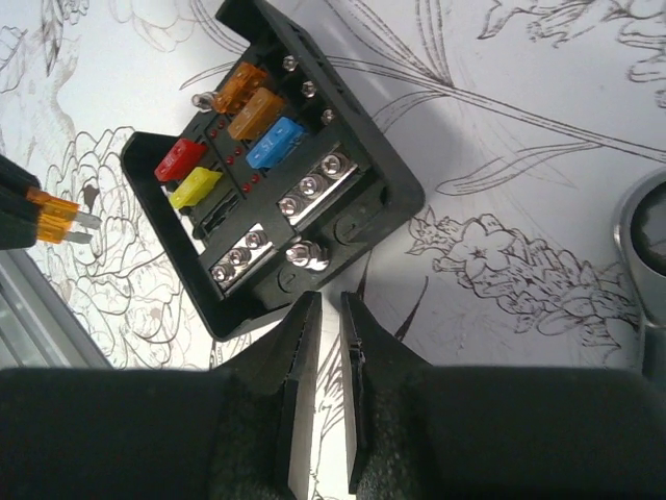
Relative to the gripper, how far over to the left or right is the fuse box near (287,182)? Roughly is fine. 10 millimetres left
Do I correct left or right to get aligned with the small orange fuse near (241,85)? left
How far must the jaws travel forward to reach the level of the small orange fuse near (241,85)? Roughly is fine. 44 millimetres
